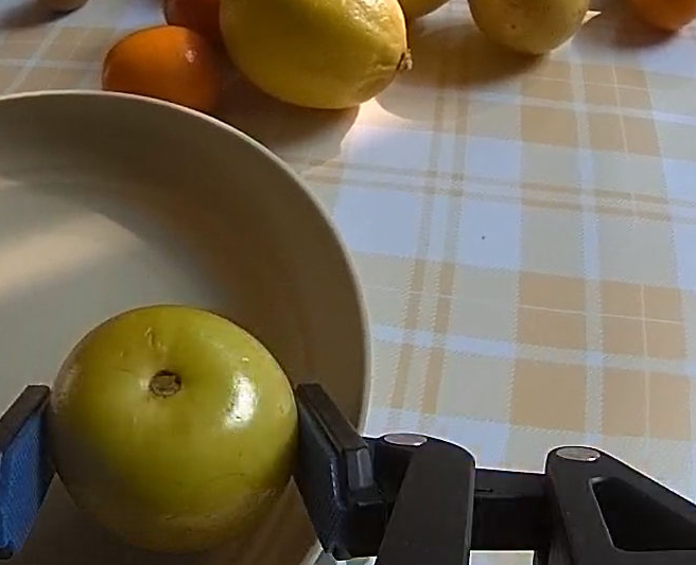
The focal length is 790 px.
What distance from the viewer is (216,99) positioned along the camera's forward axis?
25.1cm

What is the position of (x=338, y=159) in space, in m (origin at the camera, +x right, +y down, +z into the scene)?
(-0.003, -0.038, 0.248)

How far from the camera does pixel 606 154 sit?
0.25m

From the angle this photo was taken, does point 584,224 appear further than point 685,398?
Yes

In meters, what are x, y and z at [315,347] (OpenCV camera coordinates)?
(-0.007, 0.015, 0.183)

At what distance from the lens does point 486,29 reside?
10.64 inches

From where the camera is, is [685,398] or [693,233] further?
[693,233]

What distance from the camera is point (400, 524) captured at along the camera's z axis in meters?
0.08

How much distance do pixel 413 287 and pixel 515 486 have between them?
0.400 ft

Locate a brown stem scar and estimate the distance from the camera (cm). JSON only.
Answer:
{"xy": [168, 384], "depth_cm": 12.1}

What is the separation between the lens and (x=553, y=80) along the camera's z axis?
0.27 metres

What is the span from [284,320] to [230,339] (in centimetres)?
6.7

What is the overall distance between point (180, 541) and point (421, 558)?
0.06 meters

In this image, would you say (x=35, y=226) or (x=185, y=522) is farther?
(x=35, y=226)

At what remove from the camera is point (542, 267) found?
22.0 cm

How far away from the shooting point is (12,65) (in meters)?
0.28

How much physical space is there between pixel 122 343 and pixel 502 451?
101mm

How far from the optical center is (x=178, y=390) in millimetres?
120
